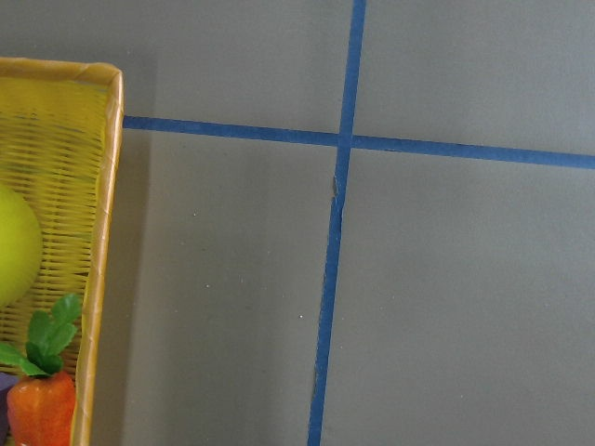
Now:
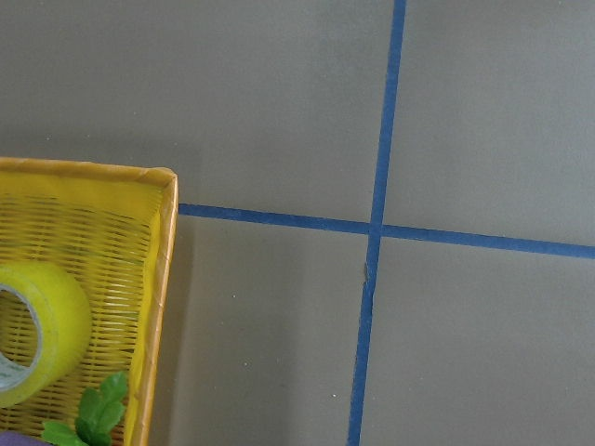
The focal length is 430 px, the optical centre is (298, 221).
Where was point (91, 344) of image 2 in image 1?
[43, 267]
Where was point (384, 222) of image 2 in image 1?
[354, 132]
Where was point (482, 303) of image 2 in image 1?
[458, 217]
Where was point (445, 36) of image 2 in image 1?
out of view
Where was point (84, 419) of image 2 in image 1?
[34, 343]
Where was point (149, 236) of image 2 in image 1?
[101, 151]
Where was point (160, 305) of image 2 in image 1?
[106, 211]
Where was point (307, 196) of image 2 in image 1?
[271, 106]
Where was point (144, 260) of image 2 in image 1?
[96, 177]
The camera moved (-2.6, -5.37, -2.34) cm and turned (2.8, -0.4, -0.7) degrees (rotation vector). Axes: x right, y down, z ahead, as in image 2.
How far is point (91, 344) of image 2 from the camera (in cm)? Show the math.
Match in image 1: (43, 267)
Lens distortion: small
Corrected for the turn = (43, 267) rotated by (-2.8, 0.4, 0.7) degrees = (45, 285)
Shift in y = 285 - 344 = -59 px
Pixels from centre = 285 - 221 = 64 px
Depth = (focal length * move down - pixels from centre * move ahead) / shift = (430 * (-5.37) - 64 * (-2.34)) / (-59) = (-2309.1 - (-149.76)) / (-59) = -2159.34 / (-59) = 36.6 cm
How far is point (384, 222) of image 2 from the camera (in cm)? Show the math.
Match in image 1: (354, 132)
Lens distortion: small
Corrected for the turn = (354, 132) rotated by (-2.8, 0.4, 0.7) degrees = (357, 154)
Shift in y = 154 - 222 = -68 px
Pixels from centre = 154 - 221 = -67 px
Depth = (focal length * move down - pixels from centre * move ahead) / shift = (430 * (-5.37) - (-67) * (-2.34)) / (-68) = (-2309.1 - 156.78) / (-68) = -2465.88 / (-68) = 36.3 cm
